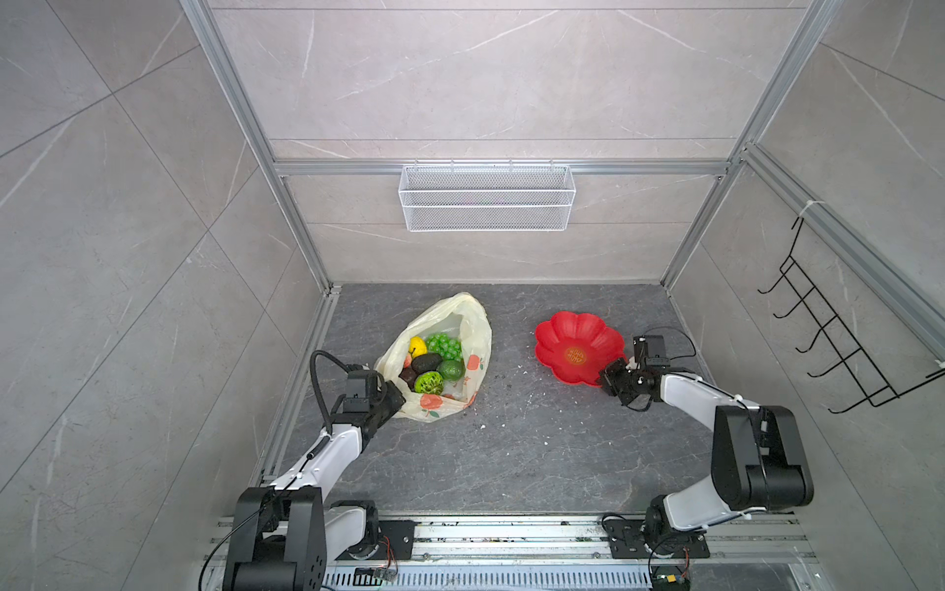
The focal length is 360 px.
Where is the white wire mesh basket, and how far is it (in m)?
(438, 197), 0.918 m
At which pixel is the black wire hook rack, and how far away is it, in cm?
(821, 316), 72.4 cm
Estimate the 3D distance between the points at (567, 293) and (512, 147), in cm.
50.9
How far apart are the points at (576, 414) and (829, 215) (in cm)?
66.1
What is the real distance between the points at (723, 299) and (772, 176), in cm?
33.6
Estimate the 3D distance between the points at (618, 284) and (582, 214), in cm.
31.7
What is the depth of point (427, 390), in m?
0.918
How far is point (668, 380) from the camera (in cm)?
65.7
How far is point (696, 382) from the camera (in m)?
0.609
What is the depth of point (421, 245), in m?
1.155
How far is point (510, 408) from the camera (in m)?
0.943
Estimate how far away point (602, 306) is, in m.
1.180
